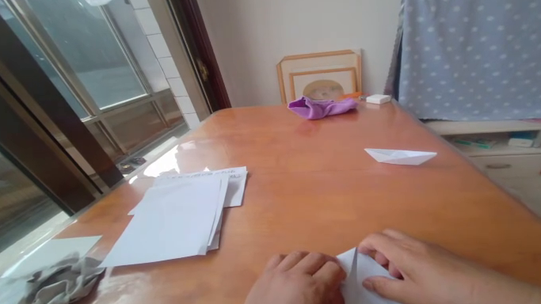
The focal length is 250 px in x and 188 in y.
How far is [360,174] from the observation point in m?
0.516

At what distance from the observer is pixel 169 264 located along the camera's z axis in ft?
1.227

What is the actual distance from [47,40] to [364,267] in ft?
9.413

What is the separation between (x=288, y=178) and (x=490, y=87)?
134.6 cm

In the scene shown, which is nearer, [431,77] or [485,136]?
[431,77]

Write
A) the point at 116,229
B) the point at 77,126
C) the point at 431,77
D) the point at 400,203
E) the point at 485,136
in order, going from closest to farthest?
1. the point at 400,203
2. the point at 116,229
3. the point at 77,126
4. the point at 431,77
5. the point at 485,136

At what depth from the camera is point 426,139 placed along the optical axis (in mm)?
642

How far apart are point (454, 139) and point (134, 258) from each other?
1.624m

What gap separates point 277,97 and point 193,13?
27.26 inches

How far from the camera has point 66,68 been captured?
2.204 m

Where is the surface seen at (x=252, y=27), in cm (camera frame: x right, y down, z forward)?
(-9.0, -89.2, 138.4)

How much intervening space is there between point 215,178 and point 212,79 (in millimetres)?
1002

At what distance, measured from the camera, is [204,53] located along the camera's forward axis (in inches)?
50.82

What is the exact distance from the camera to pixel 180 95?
152.2 centimetres

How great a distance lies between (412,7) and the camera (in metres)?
1.001

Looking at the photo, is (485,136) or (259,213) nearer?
(259,213)

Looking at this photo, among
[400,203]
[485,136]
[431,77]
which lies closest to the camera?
[400,203]

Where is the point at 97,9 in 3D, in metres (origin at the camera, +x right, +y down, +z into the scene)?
(-1.539, -1.701, 2.410)

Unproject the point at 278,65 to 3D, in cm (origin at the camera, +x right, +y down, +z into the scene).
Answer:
(5.2, -67.8, 149.1)

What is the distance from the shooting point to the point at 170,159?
2901 mm

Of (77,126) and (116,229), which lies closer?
(116,229)

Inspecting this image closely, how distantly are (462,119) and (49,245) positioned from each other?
1723 mm

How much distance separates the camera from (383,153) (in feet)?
1.761
